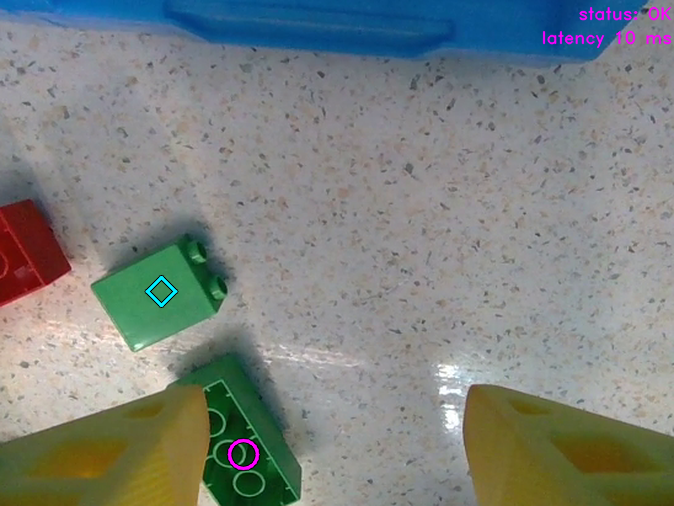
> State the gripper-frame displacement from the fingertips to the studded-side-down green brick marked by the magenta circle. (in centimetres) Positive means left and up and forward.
[3.6, -9.3, 6.4]
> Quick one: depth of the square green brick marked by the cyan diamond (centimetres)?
18.0
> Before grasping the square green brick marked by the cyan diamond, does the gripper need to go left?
Yes
